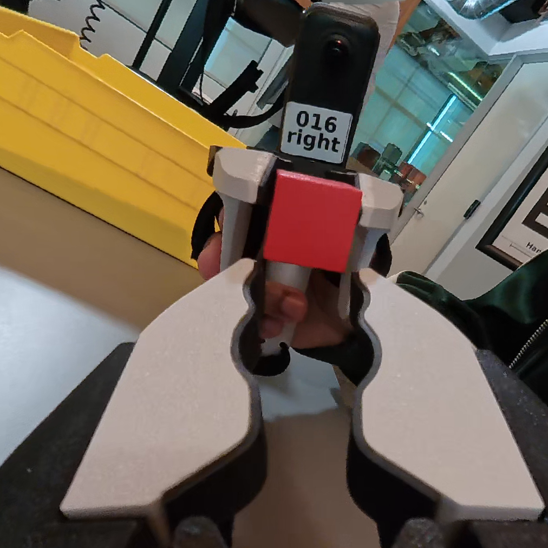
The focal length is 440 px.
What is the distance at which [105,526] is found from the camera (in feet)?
0.202

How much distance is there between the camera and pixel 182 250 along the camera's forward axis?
0.404m

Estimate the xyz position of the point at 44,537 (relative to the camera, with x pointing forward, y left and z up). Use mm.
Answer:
(61, 31, -36)

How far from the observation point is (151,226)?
395 mm

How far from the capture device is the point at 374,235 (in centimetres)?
16.2

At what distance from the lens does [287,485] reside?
0.228 m

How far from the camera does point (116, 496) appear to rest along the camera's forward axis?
0.214ft

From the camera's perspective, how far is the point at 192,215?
0.389 meters

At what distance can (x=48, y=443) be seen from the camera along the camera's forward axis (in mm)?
75

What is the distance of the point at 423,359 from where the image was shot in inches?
3.36
